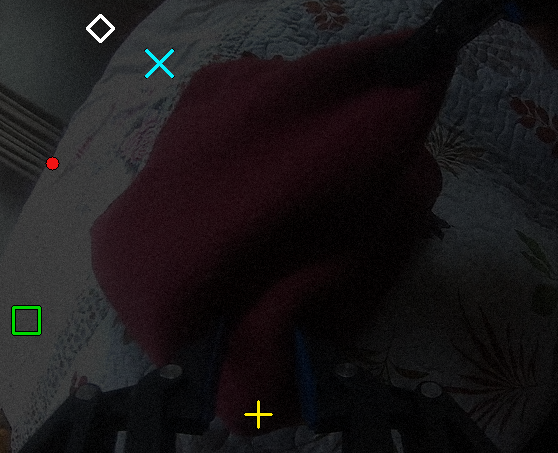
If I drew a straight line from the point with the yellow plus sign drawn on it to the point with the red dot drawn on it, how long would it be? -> 111.3 cm
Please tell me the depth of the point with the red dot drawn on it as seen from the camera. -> 78.5 cm
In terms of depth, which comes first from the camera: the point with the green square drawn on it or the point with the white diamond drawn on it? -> the point with the green square drawn on it
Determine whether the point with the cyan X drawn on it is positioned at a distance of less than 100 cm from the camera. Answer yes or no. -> yes
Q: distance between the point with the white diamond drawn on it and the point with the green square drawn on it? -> 161.8 cm
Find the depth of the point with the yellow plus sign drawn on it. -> 10.3 cm
